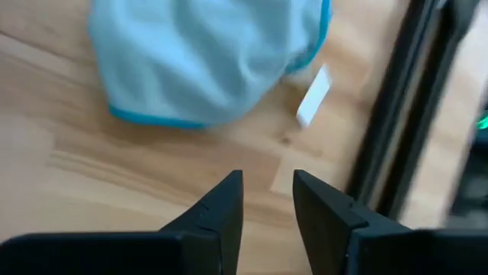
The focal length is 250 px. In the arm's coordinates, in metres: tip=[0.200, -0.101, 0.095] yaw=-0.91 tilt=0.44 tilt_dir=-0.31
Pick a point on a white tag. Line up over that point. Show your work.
White tag: at (313, 96)
Where the gripper would land: (214, 146)
Gap right in the picture ≈ 0.100 m
Gap up in the picture ≈ 0.044 m
Picture right, in the arm's axes = (cos(yaw), sin(yaw)) = (cos(-0.91), sin(-0.91)) = (0.614, -0.790)
Picture up, in the arm's axes = (-sin(yaw), cos(yaw)) = (0.790, 0.614)
Move = gap right × picture right + gap up × picture up = 0.100 × (0.614, -0.790) + 0.044 × (0.790, 0.614) = (0.096, -0.052) m
Target = tip + move = (0.200, -0.101) + (0.096, -0.052) = (0.296, -0.153) m
Length of the move = √(0.096² + (-0.052)²) = 0.109 m
Lined up before the move (within 0.02 m)? 0.109 ≥ 0.02, so no
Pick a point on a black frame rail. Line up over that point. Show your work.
Black frame rail: at (396, 114)
Where the gripper would land: (214, 146)
Gap right in the picture ≈ 0.203 m
Gap up in the picture ≈ 0.025 m
Picture right, in the arm's axes = (cos(yaw), sin(yaw)) = (cos(-0.91), sin(-0.91)) = (0.614, -0.790)
Picture up, in the arm's axes = (-sin(yaw), cos(yaw)) = (0.790, 0.614)
Move = gap right × picture right + gap up × picture up = 0.203 × (0.614, -0.790) + 0.025 × (0.790, 0.614) = (0.144, -0.145) m
Target = tip + move = (0.200, -0.101) + (0.144, -0.145) = (0.344, -0.246) m
Length of the move = √(0.144² + (-0.145)²) = 0.204 m
Lined up before the move (within 0.02 m)? 0.204 ≥ 0.02, so no
